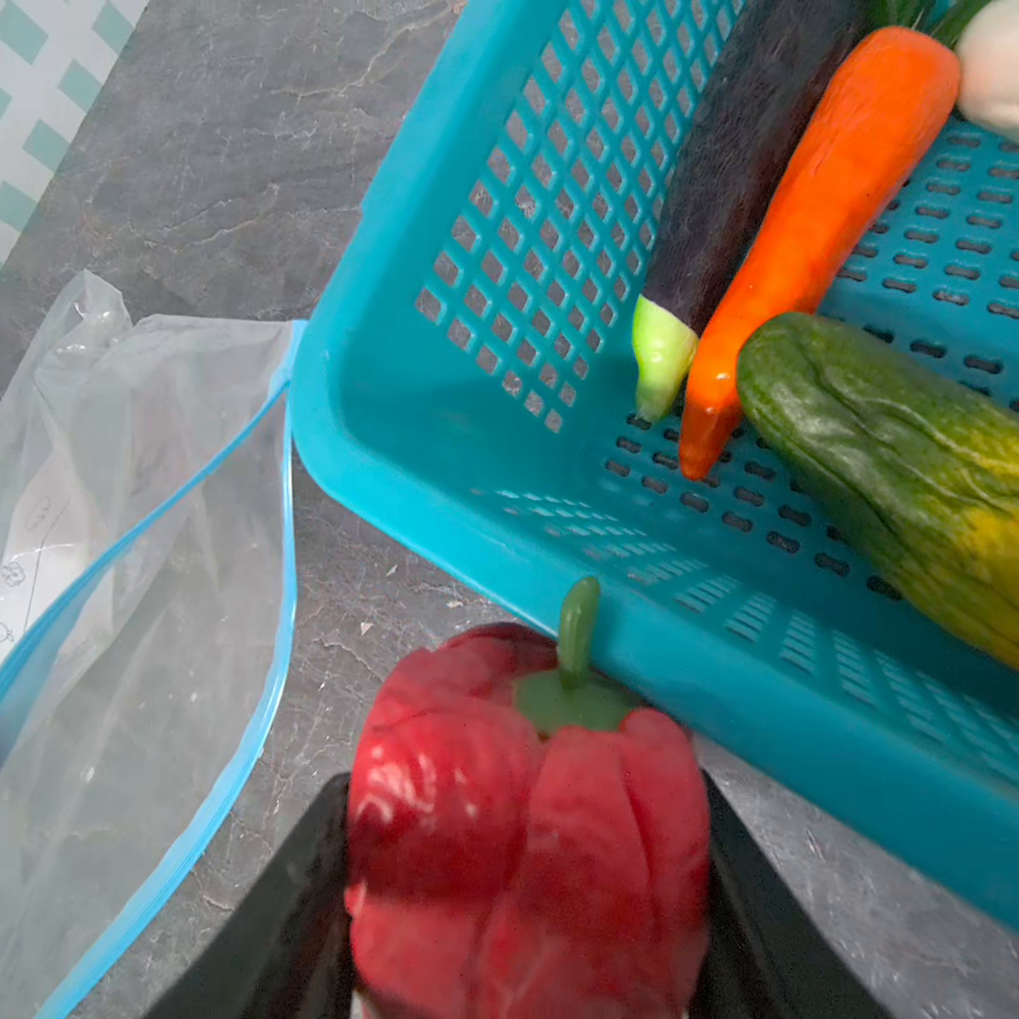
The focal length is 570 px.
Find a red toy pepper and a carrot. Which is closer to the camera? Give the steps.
Red toy pepper: at (529, 847), depth ~ 7.3 cm
Carrot: at (892, 93), depth ~ 17.4 cm
Depths: 7.3 < 17.4
Answer: red toy pepper
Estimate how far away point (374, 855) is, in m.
0.075
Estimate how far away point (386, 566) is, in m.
0.243
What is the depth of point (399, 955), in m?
0.072
